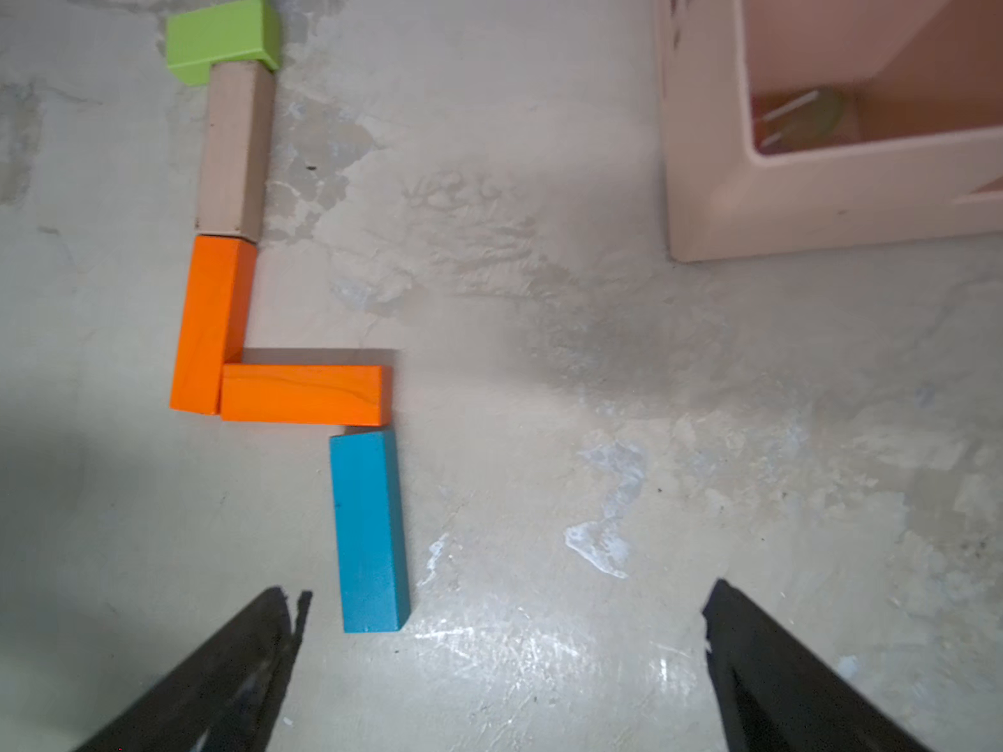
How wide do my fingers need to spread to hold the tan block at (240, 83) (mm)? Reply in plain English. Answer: I'd put it at 34 mm.
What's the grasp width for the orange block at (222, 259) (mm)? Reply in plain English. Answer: roughly 32 mm
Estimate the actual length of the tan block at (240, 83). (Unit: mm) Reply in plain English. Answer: I'd guess 92 mm.
